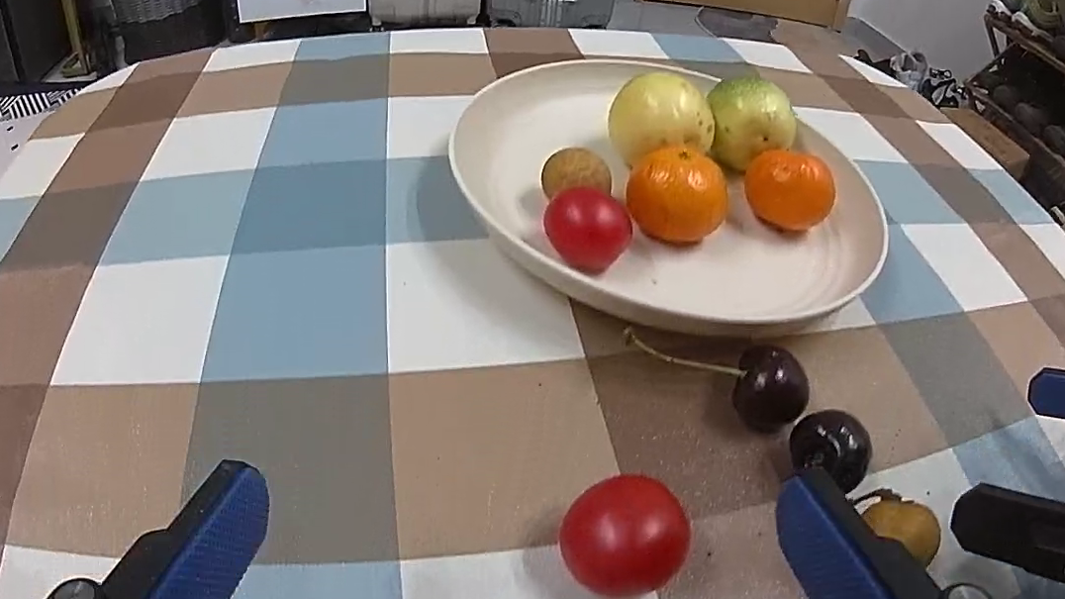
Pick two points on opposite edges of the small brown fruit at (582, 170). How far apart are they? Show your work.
Actual size ≈ 3.2 cm
Edge pixels: (541, 175), (609, 168)
Size in pixels = √((609 - 541)² + (175 - 168)²) = 68 px
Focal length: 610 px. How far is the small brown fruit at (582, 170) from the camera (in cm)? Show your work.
Distance from the camera = focal length × actual size / size in pixels = 610 × 3.2 / 68 = 28.7 cm
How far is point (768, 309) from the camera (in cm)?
25.9
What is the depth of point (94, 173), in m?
0.31
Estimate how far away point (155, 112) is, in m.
0.36
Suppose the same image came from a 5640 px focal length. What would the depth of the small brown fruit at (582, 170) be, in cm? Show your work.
Distance from the camera = focal length × actual size / size in pixels = 5640 × 3.2 / 68 = 265.4 cm
